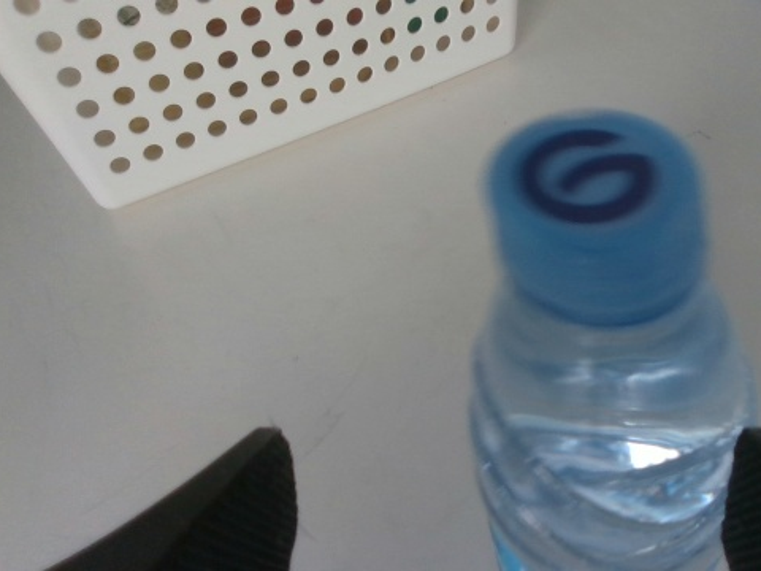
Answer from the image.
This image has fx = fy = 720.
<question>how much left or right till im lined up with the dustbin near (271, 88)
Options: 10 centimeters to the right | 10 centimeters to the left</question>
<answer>10 centimeters to the left</answer>
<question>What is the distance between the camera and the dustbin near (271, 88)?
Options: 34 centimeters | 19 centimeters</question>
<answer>34 centimeters</answer>
